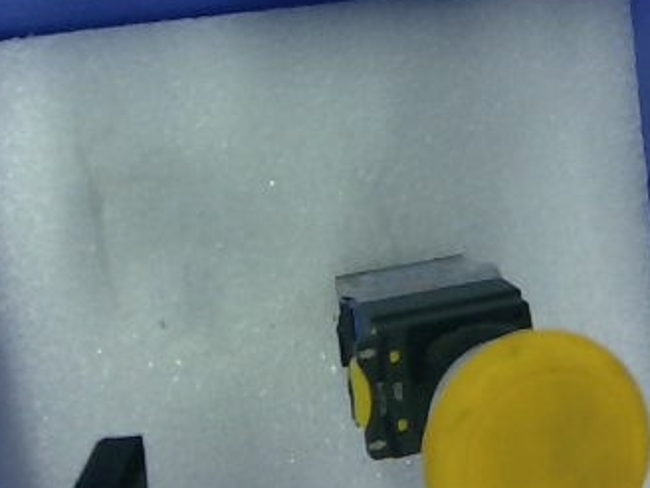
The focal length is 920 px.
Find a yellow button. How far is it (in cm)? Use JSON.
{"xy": [536, 437], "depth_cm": 14.2}
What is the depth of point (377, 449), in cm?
17.6
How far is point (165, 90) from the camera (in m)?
0.21
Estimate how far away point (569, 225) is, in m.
0.22
